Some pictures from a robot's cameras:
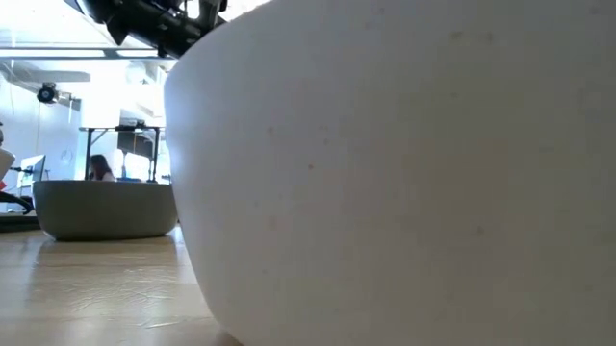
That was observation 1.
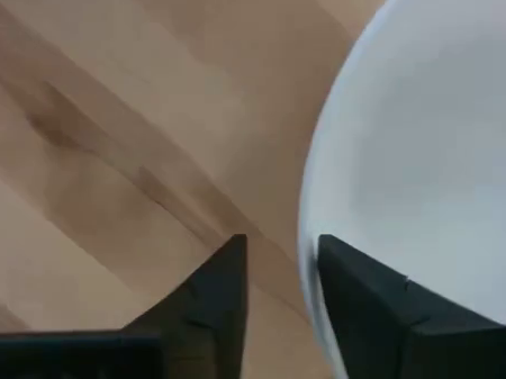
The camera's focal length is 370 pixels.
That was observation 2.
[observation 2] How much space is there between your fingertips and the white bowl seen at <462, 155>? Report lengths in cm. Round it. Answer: Roughly 8 cm.
